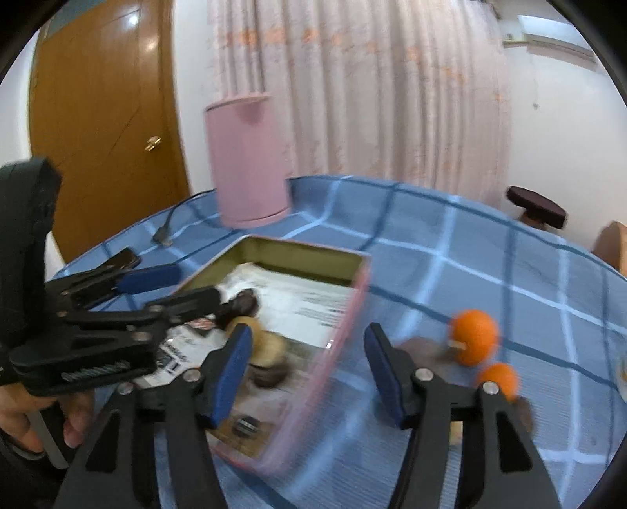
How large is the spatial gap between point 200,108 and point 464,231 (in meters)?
1.08

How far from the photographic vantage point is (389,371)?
0.268ft

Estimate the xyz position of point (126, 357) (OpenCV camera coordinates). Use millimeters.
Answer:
(-75, 37, 74)

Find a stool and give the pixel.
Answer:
[537, 206]

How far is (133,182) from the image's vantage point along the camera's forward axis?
2.685ft

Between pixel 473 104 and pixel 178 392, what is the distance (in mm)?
2174

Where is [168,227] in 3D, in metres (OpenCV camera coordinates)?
(-0.261, -0.077, 0.397)

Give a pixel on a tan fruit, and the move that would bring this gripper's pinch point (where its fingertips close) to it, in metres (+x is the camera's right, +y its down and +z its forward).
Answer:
(265, 343), offset (-0.030, 0.016, 0.031)

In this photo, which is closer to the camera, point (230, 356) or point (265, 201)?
point (230, 356)

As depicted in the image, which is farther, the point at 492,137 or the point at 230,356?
the point at 492,137

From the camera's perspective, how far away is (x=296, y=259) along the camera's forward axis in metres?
0.27

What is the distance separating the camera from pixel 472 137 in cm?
134.7

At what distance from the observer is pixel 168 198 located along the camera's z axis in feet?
3.11

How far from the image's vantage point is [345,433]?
130 mm

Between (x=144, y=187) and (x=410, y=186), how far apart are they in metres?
1.06

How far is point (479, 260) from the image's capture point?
26.3 centimetres

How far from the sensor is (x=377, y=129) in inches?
41.51

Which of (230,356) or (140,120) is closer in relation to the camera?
(230,356)

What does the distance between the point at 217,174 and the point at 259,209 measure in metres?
0.10
